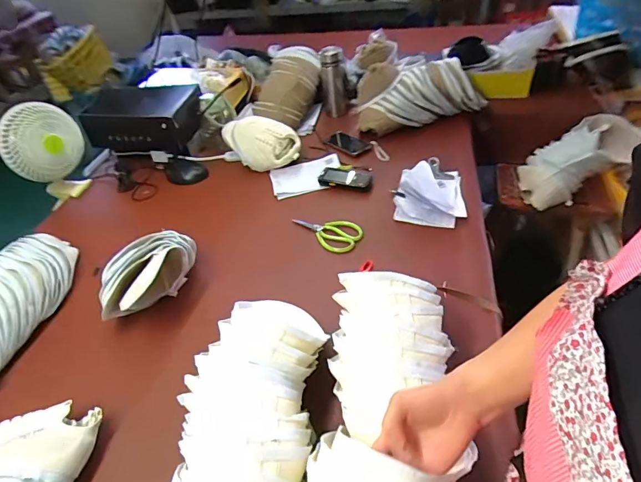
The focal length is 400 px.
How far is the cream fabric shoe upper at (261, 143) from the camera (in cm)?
121.0
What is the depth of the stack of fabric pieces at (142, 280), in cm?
84.4
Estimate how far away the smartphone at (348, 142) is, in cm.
130.4
